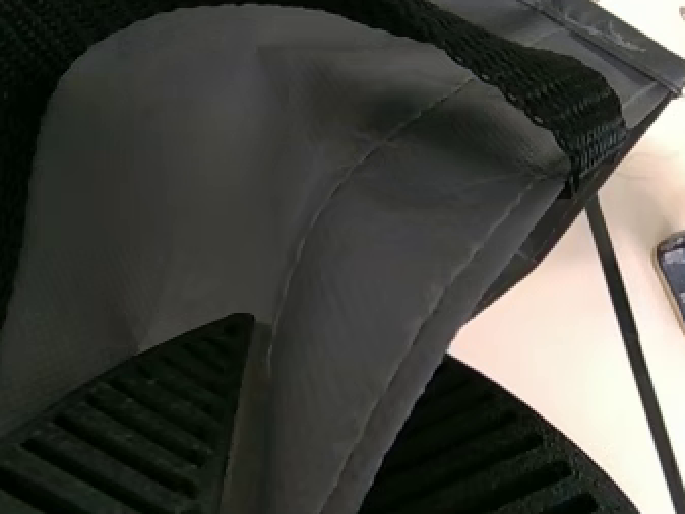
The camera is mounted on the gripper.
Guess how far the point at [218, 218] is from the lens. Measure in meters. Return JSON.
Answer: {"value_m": 0.184}
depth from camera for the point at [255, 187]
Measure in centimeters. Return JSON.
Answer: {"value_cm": 18.5}
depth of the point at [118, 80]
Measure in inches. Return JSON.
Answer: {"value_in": 7.7}
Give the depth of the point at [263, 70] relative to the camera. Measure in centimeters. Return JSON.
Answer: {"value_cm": 18.9}
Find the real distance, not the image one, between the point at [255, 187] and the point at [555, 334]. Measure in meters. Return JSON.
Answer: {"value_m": 0.343}
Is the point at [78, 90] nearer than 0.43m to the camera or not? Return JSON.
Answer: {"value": true}
